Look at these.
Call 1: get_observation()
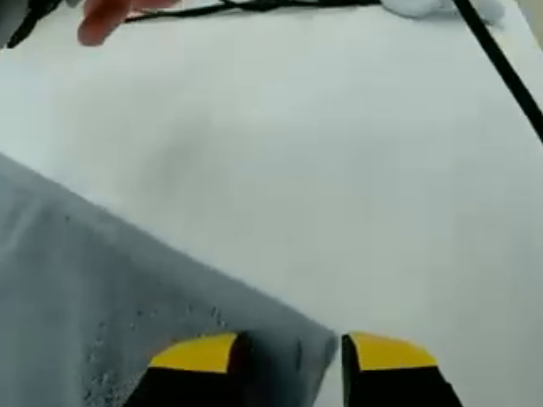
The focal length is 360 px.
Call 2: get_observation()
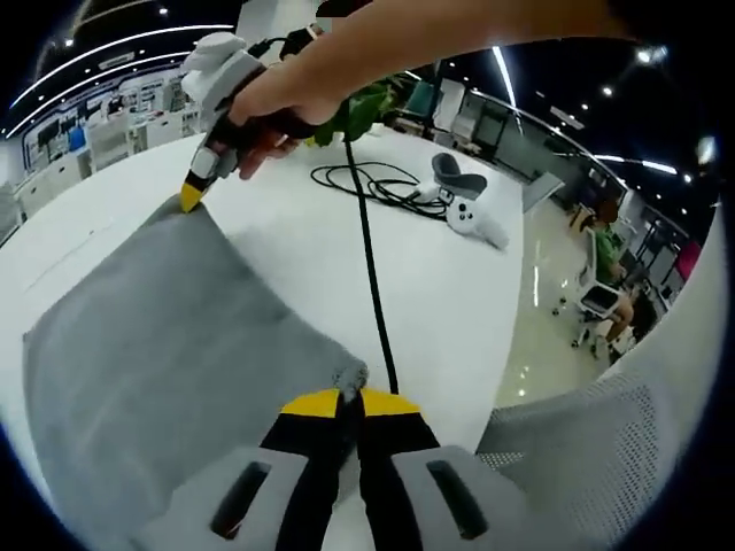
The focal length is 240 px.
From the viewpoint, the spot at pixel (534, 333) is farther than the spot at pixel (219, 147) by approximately 1320 mm.
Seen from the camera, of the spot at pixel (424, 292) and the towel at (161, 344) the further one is the spot at pixel (424, 292).
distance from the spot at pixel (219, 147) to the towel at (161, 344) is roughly 186 mm
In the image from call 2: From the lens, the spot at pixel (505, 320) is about 278 mm away.
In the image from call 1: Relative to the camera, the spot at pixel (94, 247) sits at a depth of 161 mm.
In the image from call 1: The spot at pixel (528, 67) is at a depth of 233 mm.
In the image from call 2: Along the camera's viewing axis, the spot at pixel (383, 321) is 239 mm out.
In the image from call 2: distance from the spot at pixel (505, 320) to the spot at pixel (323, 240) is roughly 267 mm
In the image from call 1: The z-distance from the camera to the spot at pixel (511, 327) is 122 mm.
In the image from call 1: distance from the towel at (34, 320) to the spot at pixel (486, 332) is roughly 205 mm
